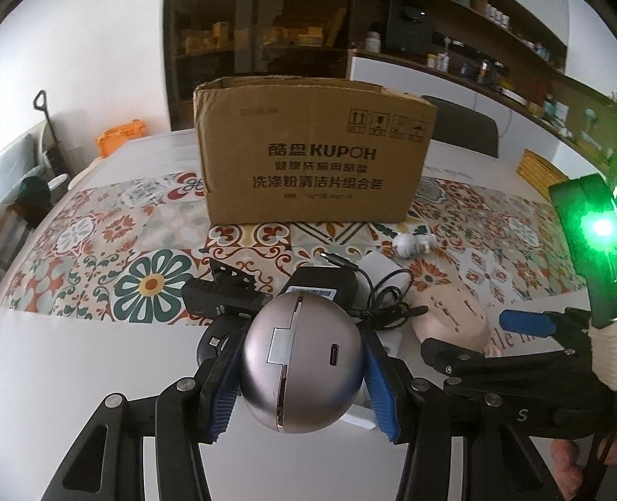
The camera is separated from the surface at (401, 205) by 286 mm.
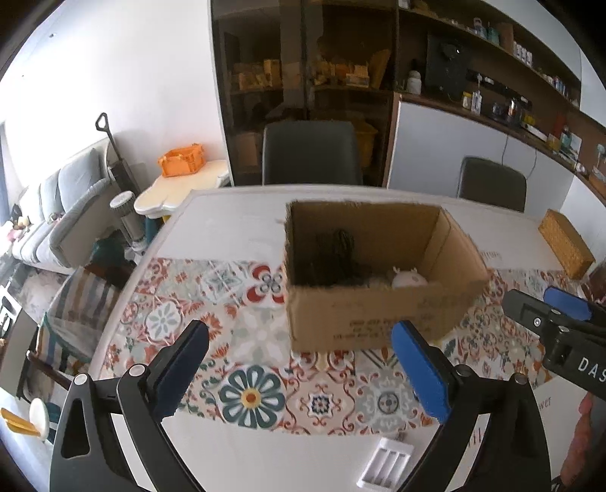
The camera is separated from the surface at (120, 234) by 1594 mm.
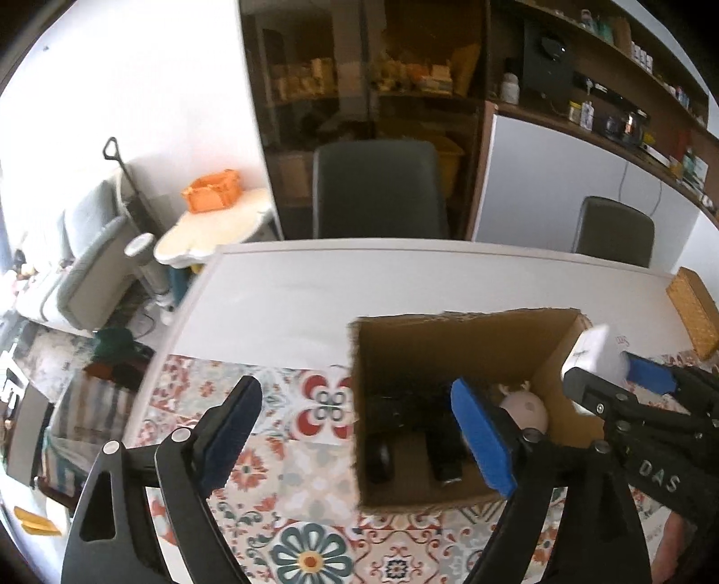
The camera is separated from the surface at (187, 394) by 336 mm.
